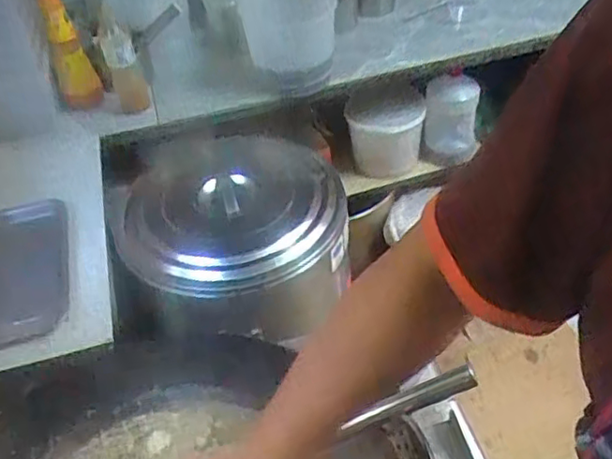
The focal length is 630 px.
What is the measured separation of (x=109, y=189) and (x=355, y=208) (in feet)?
2.124

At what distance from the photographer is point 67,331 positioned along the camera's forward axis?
103.1 centimetres

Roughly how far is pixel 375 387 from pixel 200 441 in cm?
36.2

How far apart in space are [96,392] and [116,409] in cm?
3.4

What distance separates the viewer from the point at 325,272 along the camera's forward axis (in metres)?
1.162

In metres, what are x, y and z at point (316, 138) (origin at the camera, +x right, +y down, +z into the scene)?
(0.027, -0.240, 1.657)

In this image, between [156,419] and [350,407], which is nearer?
[350,407]

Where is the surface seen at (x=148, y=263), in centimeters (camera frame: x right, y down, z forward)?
(-27.0, 5.9, 108.3)

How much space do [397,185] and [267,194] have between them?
0.654m

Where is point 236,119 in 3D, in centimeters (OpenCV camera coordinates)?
(-15.6, -24.8, 142.6)

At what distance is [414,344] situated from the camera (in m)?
0.485

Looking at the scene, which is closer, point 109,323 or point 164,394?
point 164,394

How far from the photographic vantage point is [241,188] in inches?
47.51

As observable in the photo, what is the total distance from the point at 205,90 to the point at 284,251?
0.627 meters

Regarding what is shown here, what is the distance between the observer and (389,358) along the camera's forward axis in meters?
0.484

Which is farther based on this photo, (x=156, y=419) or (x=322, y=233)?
(x=322, y=233)

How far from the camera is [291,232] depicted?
3.667ft

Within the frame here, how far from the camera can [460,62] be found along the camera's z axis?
1.602 m

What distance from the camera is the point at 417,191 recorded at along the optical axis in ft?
5.917

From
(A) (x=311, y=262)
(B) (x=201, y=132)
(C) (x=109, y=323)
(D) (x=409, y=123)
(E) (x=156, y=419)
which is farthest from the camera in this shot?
(D) (x=409, y=123)

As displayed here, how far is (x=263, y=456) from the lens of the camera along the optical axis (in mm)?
503

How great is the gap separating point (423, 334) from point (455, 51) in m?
1.244

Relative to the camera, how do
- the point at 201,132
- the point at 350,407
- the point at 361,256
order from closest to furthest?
the point at 350,407, the point at 201,132, the point at 361,256
